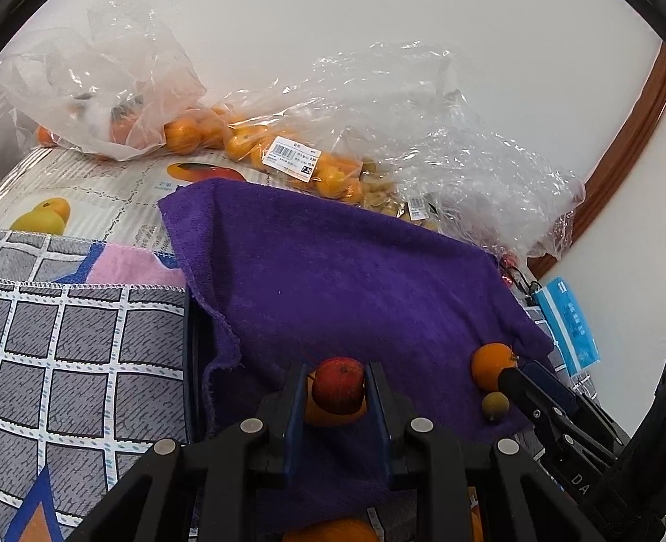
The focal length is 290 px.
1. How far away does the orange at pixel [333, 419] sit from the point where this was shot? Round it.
12 centimetres
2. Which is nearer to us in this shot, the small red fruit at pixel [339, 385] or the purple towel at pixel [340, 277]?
the small red fruit
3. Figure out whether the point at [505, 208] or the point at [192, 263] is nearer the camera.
the point at [192, 263]
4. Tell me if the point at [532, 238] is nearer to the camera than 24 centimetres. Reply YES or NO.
NO
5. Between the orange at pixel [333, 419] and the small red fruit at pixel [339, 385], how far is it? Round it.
3 centimetres
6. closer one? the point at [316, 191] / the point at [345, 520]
the point at [345, 520]
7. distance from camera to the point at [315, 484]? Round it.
10 centimetres
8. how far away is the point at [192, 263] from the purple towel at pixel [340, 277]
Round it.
12 centimetres
